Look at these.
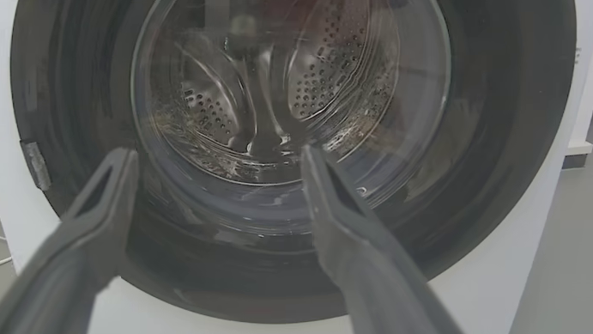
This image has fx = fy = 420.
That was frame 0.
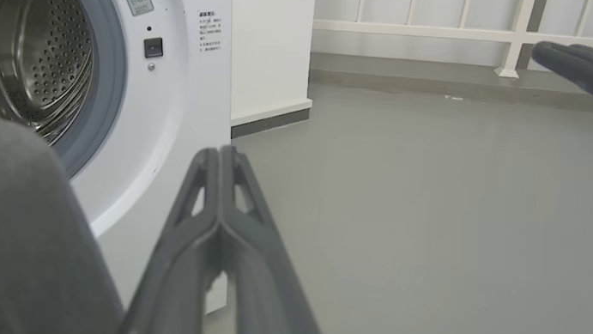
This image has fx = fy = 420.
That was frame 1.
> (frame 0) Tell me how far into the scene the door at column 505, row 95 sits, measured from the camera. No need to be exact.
Roughly 41cm.
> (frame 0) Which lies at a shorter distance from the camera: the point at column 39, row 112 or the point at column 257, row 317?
The point at column 39, row 112.
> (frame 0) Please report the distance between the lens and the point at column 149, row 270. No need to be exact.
Roughly 42cm.
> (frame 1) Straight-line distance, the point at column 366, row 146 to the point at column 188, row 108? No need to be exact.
Roughly 88cm.
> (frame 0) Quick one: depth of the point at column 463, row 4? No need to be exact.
Roughly 38cm.
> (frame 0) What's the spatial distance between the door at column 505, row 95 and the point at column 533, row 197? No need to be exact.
Roughly 16cm.
